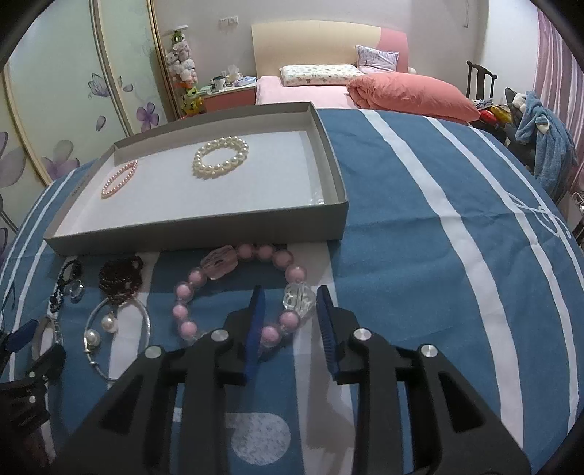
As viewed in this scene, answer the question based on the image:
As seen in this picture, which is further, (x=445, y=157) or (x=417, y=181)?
(x=445, y=157)

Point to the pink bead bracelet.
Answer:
(241,289)

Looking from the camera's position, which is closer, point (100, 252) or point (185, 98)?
point (100, 252)

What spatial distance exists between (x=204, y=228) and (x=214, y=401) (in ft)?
0.347

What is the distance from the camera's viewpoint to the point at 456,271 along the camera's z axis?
5.12 inches

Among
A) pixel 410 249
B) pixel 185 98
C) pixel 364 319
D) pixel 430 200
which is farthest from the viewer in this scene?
pixel 185 98

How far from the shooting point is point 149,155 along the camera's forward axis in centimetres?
26.8

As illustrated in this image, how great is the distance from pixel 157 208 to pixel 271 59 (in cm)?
202.6

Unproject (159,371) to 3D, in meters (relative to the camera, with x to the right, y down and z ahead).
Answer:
(-0.044, 0.044, 0.055)

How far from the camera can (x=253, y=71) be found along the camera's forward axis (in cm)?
162.8

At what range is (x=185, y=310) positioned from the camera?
0.395 feet

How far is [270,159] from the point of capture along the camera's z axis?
223 millimetres

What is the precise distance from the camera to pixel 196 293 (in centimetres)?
13.5

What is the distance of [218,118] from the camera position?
0.863ft

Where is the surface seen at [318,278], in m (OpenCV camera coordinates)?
(0.017, 0.025, 0.137)

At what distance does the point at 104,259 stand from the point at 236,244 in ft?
0.453

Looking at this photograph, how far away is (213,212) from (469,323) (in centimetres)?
21.2

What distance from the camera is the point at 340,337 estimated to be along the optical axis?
0.078 meters
